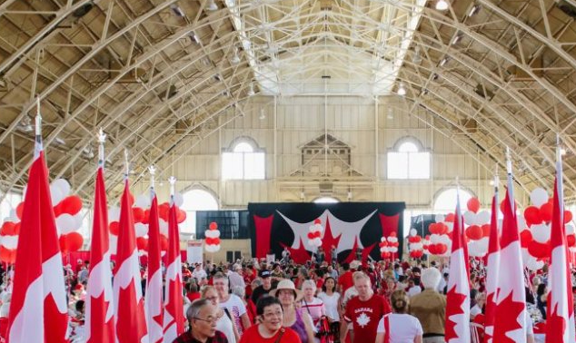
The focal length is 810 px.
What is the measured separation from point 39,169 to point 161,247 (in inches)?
94.8

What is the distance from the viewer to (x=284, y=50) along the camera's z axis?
26836 mm

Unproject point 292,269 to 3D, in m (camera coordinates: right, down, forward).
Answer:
(0.12, 2.15, 17.58)

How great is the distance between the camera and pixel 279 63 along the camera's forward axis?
28.6 m

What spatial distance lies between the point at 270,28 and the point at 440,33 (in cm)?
545

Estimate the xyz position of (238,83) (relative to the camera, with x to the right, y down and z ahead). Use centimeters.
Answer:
(-183, -325, 3116)

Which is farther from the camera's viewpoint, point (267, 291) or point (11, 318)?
point (267, 291)

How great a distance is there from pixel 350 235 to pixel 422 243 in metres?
3.53

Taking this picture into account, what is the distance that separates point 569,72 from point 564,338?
1906cm

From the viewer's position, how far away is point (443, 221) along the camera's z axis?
22746mm

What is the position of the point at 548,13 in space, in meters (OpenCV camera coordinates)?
(6.10, -3.69, 19.20)

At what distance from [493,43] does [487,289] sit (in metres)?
15.3

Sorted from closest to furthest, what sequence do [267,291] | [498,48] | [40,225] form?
[40,225], [267,291], [498,48]

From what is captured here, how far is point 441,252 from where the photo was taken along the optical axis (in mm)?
19408

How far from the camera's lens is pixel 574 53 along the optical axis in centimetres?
2040

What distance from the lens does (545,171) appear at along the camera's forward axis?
95.7 feet

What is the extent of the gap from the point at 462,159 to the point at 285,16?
12.3 metres

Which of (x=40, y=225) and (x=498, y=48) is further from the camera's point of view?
(x=498, y=48)

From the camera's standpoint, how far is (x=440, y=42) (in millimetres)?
21588

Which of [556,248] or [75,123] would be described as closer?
[556,248]

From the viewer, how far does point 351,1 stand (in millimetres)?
23432

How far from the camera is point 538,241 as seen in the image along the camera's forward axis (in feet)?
37.9

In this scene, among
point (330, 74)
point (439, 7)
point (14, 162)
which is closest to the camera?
point (439, 7)
